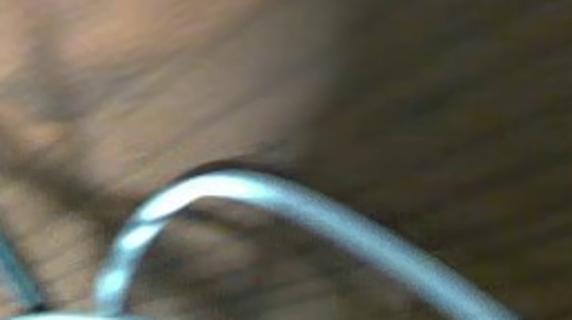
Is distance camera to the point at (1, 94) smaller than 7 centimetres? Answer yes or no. No.
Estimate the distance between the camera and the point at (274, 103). 9.2 centimetres.
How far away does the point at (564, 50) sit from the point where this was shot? 7.2 centimetres.
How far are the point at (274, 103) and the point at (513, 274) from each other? 3.5 centimetres.
